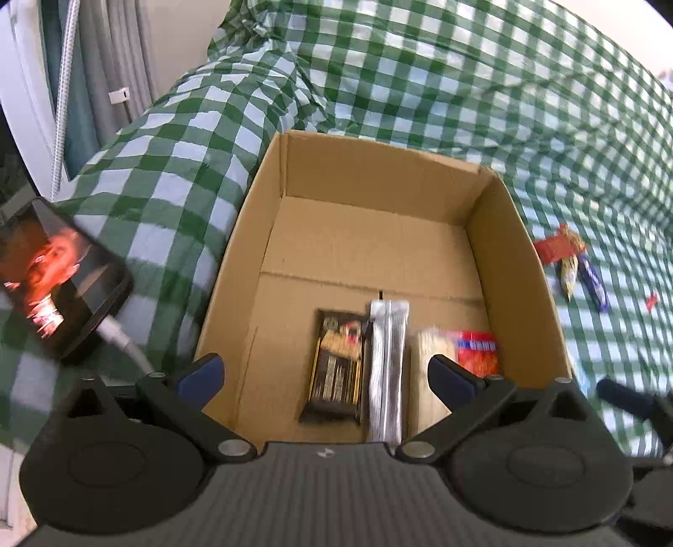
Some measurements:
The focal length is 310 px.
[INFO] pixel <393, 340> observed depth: 11in.
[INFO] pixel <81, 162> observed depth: 20in.
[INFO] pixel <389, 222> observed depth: 16in.
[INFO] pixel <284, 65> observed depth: 17in.
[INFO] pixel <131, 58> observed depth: 21in.
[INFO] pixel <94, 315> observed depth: 6in.
